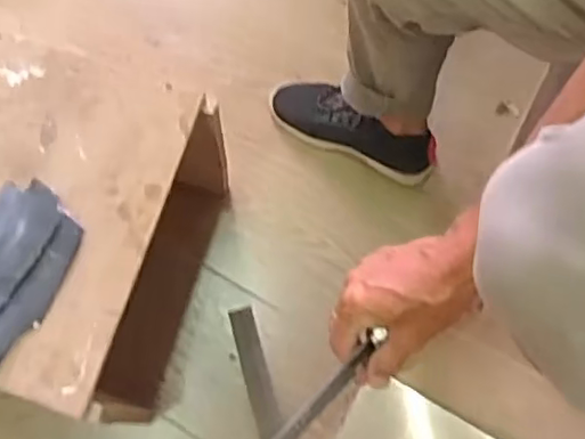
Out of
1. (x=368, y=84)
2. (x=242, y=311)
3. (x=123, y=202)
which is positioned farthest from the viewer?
(x=242, y=311)

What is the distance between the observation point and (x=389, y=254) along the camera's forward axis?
0.537m

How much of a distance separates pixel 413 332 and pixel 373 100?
1.465 feet

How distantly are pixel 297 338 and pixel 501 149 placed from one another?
0.453m

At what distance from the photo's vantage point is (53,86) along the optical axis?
0.720m

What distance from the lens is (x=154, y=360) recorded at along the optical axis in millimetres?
994

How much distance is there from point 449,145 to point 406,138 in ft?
0.533

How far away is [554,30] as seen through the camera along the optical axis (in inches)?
21.54

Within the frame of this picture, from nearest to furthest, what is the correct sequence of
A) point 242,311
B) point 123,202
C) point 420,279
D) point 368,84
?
point 420,279 → point 123,202 → point 368,84 → point 242,311

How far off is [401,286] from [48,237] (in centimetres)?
36.7

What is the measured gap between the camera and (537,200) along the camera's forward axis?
249mm

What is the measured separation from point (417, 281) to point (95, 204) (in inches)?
14.19

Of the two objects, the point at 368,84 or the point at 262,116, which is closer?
the point at 368,84

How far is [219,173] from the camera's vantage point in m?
1.063

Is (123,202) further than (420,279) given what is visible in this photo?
Yes

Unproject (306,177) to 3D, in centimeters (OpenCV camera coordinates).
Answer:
(1.9, -7.2, 109.6)

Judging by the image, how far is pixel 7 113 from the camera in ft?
2.346

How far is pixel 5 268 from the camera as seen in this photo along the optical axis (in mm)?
665

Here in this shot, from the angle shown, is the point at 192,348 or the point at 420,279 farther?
the point at 192,348

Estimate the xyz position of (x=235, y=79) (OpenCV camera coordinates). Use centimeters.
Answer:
(-9.8, -23.8, 111.2)

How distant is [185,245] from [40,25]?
1.534 ft

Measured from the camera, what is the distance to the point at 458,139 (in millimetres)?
1129

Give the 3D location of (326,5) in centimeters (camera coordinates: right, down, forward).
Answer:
(6.2, -39.9, 121.9)
